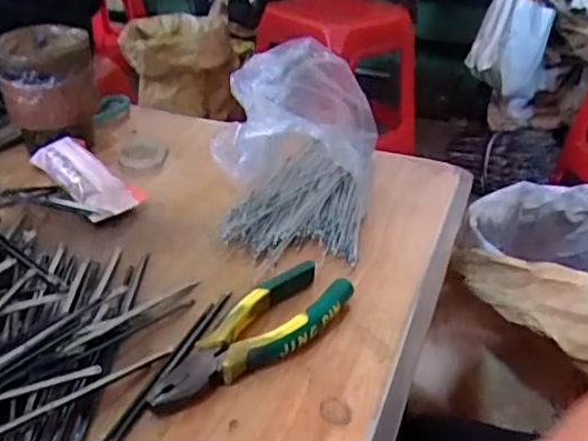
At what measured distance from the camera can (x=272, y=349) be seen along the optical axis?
15.64 inches

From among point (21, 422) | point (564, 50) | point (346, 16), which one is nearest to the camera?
point (21, 422)

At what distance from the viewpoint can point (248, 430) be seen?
361mm

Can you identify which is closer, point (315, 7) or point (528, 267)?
point (528, 267)

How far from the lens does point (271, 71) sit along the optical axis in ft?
1.986

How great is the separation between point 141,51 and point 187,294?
4.814ft

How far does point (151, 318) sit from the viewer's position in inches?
17.04

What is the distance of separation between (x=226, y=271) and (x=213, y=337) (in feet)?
0.298

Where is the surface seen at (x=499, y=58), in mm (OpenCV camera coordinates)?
(697, -550, 2210)

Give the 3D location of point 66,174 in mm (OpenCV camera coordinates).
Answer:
(-201, -40, 567)

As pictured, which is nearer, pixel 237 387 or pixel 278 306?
pixel 237 387

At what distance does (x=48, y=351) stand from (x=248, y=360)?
11.6 cm

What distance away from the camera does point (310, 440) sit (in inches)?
13.96

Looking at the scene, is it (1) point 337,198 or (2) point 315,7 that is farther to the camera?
(2) point 315,7

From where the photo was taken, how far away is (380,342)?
42.0 cm

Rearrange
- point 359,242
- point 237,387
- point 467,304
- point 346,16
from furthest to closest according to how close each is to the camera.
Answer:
point 346,16 > point 467,304 > point 359,242 > point 237,387

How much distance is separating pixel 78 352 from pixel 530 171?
1729 millimetres

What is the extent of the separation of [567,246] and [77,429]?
0.722 metres

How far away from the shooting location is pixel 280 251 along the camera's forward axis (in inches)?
19.80

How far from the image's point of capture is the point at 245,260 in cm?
49.3

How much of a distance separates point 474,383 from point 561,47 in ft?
6.104

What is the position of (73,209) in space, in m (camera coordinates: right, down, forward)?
(-0.183, -0.009, 0.531)

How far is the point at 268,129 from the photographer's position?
0.544 m
